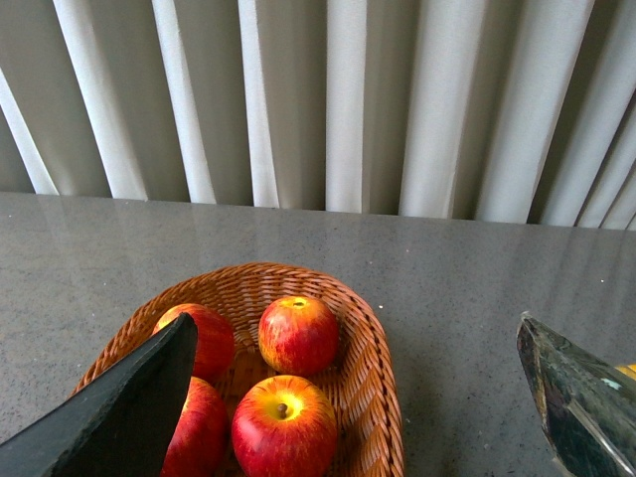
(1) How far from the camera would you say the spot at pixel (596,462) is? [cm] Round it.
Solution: Approx. 7 centimetres.
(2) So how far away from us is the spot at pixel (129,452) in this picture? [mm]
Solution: Approx. 72 millimetres.
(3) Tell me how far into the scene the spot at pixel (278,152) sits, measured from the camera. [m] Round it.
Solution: Approx. 0.65 metres.
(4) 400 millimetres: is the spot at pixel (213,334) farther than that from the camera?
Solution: No.
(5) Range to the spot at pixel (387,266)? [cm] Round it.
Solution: Approx. 56 centimetres.
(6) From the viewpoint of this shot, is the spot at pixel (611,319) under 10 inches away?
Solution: No.
